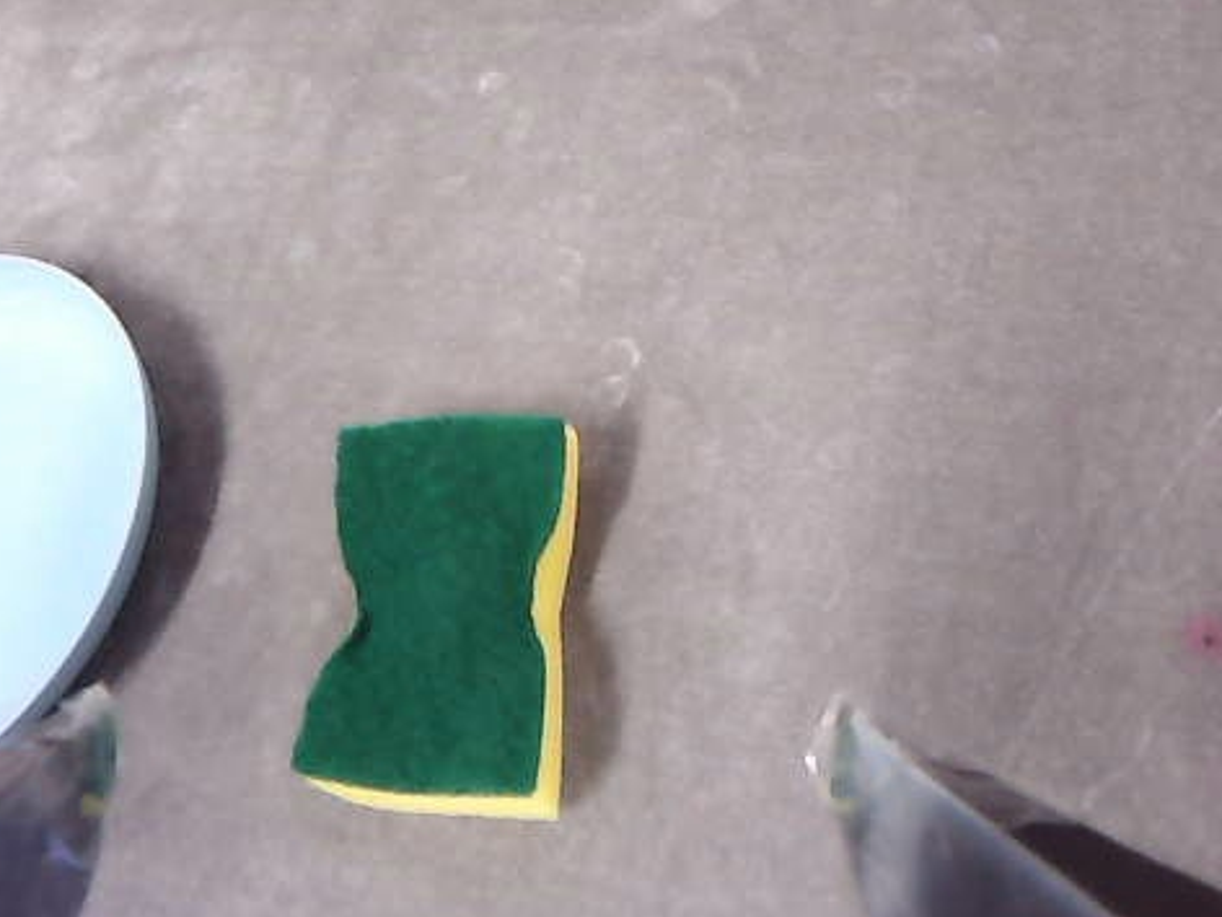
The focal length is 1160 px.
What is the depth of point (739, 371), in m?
0.331
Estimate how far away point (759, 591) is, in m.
0.306
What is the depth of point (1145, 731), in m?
0.263
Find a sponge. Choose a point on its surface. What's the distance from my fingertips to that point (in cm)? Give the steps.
Where the fingertips would meet: pixel (475, 729), depth ≈ 13.4 cm
Sponge: pixel (436, 713), depth ≈ 29.2 cm
Forward = object depth - fingertip depth = 29.2 - 13.4 = 15.8 cm
Right of the fingertips ≈ -1.0 cm
Down from the fingertips ≈ 2.7 cm
Straight-line distance = √(forward² + right² + down²) = √(15.8² + (-1.0)² + 2.7²) = 16.1 cm
